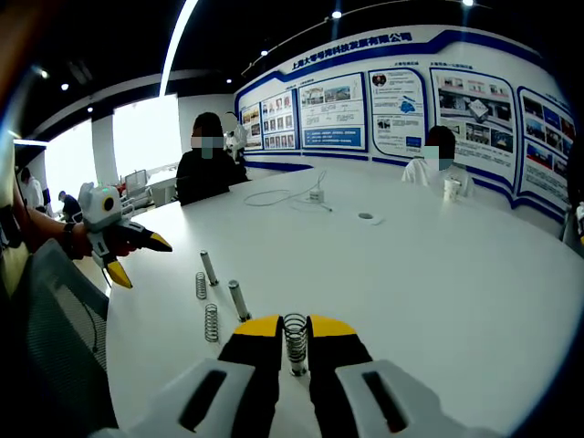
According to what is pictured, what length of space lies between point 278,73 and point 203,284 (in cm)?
372.0

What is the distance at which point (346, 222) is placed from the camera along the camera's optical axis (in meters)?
0.450

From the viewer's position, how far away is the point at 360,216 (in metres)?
0.475

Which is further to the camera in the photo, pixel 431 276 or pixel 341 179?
pixel 341 179

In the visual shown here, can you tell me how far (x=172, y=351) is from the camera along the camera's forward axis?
0.494 ft

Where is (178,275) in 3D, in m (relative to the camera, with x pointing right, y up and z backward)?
(-0.207, -0.089, -0.284)

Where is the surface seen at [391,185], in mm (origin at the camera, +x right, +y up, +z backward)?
(435, 177, -778)

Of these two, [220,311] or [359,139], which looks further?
[359,139]

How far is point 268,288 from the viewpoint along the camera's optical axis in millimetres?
258

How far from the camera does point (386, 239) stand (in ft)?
1.187

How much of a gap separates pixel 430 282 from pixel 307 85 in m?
3.067

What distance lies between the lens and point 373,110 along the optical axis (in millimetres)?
1832

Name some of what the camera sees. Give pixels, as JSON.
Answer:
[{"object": "gripped spring", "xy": [294, 337]}]

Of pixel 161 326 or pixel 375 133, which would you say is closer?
pixel 161 326

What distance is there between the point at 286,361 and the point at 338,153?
2666mm

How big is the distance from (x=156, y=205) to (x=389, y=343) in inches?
102.37

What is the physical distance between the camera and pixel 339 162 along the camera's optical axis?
254.6cm

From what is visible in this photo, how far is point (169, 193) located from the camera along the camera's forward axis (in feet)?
5.876
